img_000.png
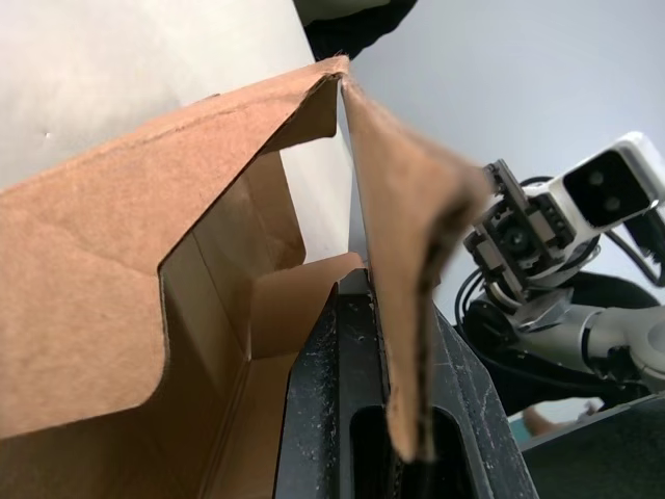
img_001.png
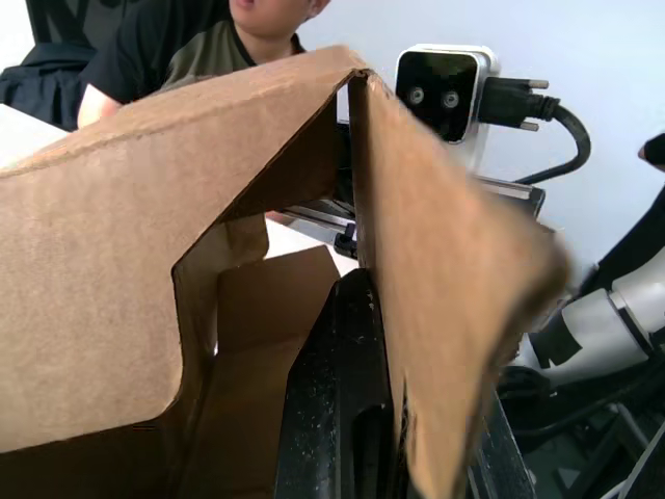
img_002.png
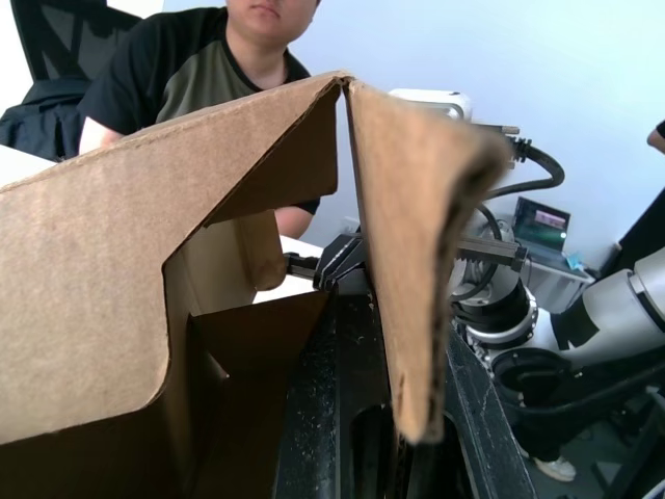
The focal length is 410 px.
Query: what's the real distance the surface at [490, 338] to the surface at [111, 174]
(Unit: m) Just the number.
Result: 0.348
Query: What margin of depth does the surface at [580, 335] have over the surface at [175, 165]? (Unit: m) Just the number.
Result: 0.277
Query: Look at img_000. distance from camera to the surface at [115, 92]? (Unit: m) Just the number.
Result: 0.164
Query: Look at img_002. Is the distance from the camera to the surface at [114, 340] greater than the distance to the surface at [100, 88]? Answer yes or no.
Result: no
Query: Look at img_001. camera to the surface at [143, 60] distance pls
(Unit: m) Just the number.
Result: 0.765
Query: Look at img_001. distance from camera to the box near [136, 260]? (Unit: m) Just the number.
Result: 0.054
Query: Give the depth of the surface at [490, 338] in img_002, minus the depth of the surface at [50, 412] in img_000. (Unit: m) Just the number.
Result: 0.298
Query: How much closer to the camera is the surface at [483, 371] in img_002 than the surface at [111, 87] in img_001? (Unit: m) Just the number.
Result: 0.707
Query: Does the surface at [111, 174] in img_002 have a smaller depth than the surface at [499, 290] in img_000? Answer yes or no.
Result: yes
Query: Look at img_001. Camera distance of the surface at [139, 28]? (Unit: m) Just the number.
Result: 0.757
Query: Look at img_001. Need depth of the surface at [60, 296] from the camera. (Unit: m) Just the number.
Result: 0.055
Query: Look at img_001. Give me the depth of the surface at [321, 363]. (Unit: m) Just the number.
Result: 0.064
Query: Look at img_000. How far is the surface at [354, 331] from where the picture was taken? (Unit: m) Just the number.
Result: 0.070
